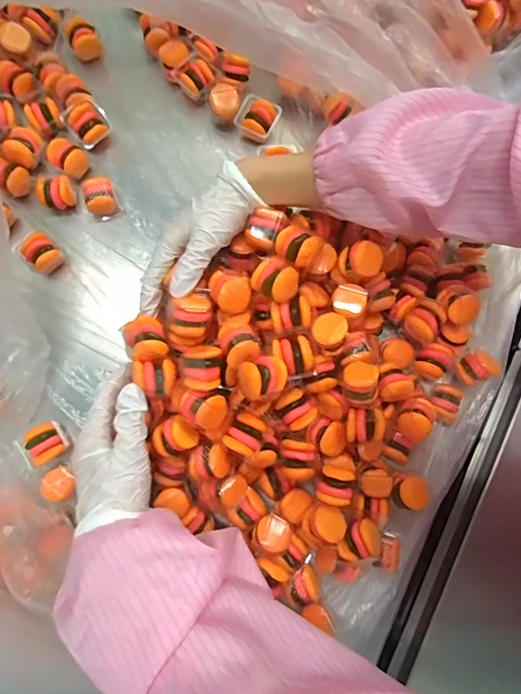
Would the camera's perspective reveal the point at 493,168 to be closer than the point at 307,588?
Yes

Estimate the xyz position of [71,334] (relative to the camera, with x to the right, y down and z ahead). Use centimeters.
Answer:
(-18.3, -1.2, 41.0)

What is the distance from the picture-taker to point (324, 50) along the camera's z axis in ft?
1.078

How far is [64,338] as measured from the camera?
41.0 centimetres

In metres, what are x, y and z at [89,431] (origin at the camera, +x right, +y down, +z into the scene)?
(-0.127, 0.063, 0.315)

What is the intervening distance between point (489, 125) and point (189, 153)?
290 millimetres

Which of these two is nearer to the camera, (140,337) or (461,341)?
(140,337)

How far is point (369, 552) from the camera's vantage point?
1.155 ft

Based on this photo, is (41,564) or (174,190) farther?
(174,190)

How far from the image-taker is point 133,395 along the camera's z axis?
31.3cm

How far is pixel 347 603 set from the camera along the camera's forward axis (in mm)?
387

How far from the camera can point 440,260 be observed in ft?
1.382

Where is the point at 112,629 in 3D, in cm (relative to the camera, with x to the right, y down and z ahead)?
(-8.7, 16.6, 24.9)

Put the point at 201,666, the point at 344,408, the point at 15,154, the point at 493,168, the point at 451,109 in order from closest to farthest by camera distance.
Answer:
the point at 201,666 → the point at 493,168 → the point at 451,109 → the point at 344,408 → the point at 15,154

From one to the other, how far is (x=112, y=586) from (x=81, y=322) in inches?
9.72

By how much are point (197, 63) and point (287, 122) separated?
107 millimetres

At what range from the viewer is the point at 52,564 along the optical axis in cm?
31.7

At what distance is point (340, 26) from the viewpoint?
0.330 meters

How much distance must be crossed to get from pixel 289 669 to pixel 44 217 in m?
0.441

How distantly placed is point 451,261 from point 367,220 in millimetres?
147

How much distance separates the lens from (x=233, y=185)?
1.107 feet

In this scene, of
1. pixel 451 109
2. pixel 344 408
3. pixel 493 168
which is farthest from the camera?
pixel 344 408

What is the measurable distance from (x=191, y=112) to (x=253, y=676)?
0.489 metres
